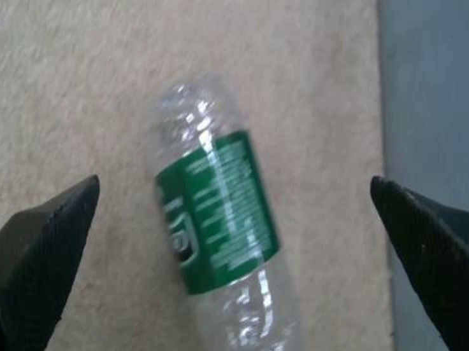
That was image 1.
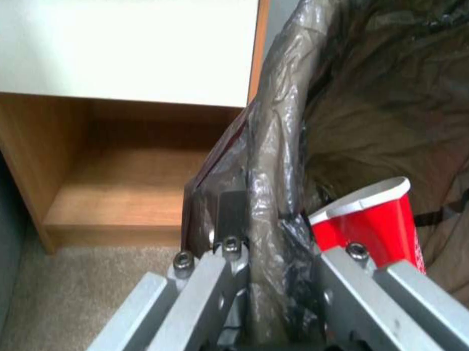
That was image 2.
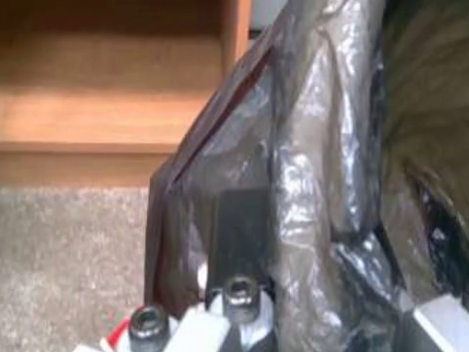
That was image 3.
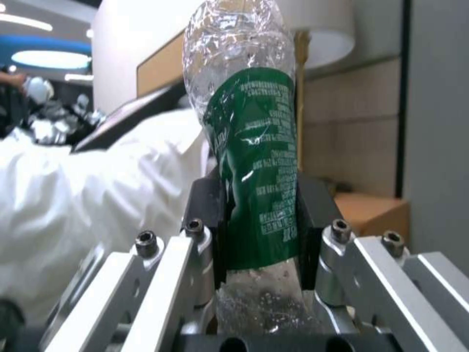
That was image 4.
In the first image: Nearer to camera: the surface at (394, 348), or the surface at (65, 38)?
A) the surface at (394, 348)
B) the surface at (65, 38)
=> B
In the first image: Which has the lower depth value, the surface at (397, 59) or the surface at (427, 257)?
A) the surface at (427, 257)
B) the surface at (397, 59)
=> A
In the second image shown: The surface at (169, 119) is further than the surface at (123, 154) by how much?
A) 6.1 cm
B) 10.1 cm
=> B
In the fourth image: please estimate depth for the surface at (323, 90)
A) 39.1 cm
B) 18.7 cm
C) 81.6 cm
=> C
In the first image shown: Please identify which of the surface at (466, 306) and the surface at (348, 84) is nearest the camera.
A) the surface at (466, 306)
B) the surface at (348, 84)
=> A
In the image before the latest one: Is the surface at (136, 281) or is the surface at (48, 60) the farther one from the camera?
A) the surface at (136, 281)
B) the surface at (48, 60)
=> B
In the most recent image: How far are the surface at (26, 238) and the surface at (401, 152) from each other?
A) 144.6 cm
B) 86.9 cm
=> B
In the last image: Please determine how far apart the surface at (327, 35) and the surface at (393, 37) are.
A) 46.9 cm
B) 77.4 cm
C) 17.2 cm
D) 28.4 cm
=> C
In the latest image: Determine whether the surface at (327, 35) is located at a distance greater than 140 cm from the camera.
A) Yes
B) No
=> B
